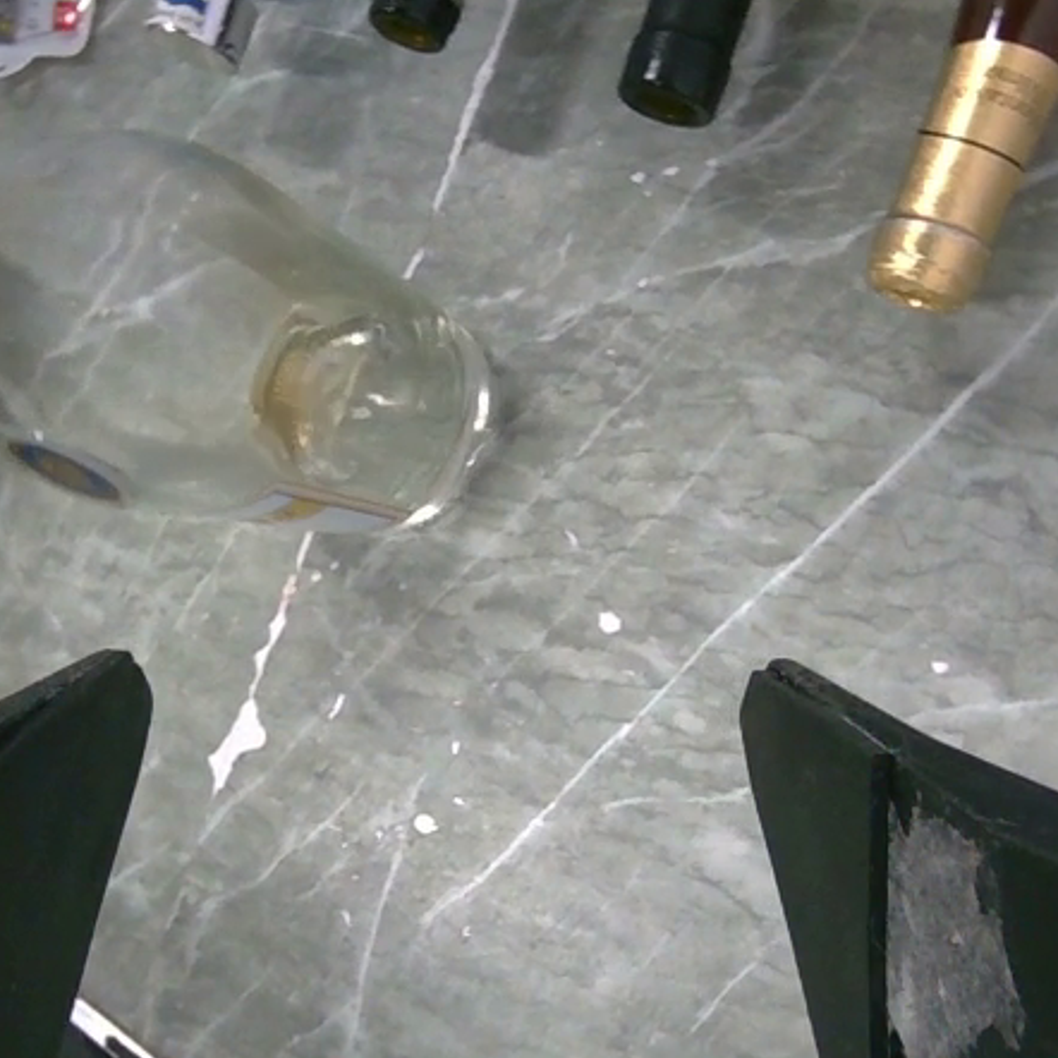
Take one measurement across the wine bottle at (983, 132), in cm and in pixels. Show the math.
Physical span ≈ 2.7 cm
Edges: (930, 109), (1031, 154)
Apparent span = √((1031 − 930)² + (154 − 109)²) = 111 px
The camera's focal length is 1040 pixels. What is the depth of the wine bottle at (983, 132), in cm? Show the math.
Depth = focal length × physical span ÷ apparent span = 1040 × 2.7 ÷ 111 = 25.3 cm
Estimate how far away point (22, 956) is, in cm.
11.1
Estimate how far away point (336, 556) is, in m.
0.38
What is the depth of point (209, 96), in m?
0.42
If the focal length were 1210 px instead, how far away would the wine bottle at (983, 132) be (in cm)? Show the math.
Depth = focal length × physical span ÷ apparent span = 1210 × 2.7 ÷ 111 = 29.4 cm
